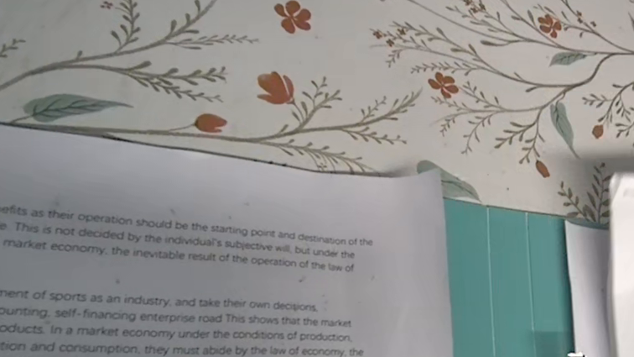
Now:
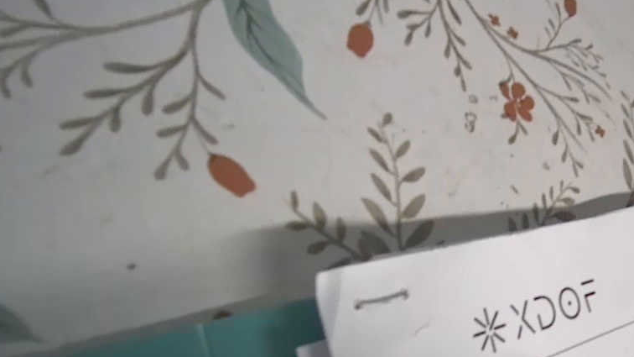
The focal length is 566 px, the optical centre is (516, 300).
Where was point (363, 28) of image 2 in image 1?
[599, 127]
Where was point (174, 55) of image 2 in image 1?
[531, 124]
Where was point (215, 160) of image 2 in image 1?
[538, 162]
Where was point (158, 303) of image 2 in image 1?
[513, 203]
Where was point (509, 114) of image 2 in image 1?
out of view
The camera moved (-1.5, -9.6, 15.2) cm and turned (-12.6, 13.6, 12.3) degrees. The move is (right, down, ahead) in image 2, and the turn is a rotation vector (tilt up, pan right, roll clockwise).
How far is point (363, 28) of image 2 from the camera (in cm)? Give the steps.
Match in image 1: (599, 127)
Lens distortion: small, but non-square pixels can throw off triangulation
Estimated depth ≈ 14.6 cm
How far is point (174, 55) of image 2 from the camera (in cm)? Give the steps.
Match in image 1: (531, 124)
Lens distortion: small, but non-square pixels can throw off triangulation
Estimated depth ≈ 11.8 cm
